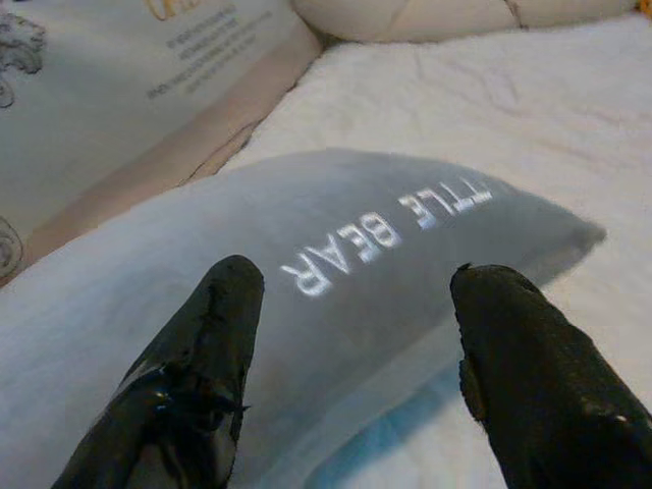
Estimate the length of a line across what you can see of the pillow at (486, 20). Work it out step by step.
True span ~ 61.4 cm
Edges: (307, 20), (585, 20)
Apparent span = 585 - 307 = 278 px
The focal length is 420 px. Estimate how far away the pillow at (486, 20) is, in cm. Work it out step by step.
Distance from the camera = focal length * true span / apparent span = 420 * 61.4 / 278 = 92.8 cm
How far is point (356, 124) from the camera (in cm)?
65.9
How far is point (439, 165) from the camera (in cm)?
26.4
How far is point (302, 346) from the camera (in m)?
0.171
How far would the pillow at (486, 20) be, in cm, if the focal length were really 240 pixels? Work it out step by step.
Distance from the camera = focal length * true span / apparent span = 240 * 61.4 / 278 = 53.0 cm
